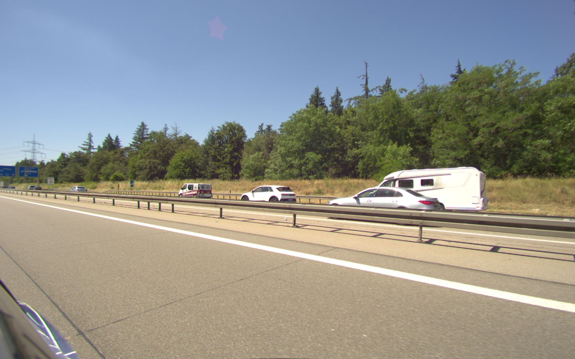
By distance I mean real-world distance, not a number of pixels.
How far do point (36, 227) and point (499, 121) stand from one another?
36.2 metres

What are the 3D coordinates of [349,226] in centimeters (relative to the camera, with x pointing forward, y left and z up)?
(1064, -237, -165)

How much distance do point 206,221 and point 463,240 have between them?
28.2 ft

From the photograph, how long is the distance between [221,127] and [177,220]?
225ft

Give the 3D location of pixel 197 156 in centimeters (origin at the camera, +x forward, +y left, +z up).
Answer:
(7999, 2285, 562)

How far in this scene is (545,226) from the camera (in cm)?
556

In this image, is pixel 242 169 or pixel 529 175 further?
pixel 242 169

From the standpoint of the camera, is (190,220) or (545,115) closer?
(190,220)

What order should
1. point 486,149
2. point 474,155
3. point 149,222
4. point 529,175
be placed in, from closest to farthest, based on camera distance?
point 149,222
point 529,175
point 474,155
point 486,149

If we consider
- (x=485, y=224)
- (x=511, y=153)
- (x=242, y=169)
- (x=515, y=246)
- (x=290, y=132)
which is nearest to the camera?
(x=485, y=224)

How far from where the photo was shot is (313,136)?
4531 cm

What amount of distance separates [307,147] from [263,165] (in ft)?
80.1

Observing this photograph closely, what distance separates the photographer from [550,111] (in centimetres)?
2812

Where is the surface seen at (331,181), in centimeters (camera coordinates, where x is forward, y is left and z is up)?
(3509, -565, -34)

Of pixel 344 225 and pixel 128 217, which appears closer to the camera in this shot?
pixel 344 225

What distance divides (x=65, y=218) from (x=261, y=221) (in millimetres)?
8958

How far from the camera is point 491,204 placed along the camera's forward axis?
936 cm

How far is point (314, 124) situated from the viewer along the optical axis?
4315 centimetres

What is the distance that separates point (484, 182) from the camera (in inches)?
623

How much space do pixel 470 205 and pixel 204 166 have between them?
71.0m

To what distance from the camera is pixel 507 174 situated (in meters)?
15.2

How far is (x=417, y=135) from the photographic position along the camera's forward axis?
3862 centimetres

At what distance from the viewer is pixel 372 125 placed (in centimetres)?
4552
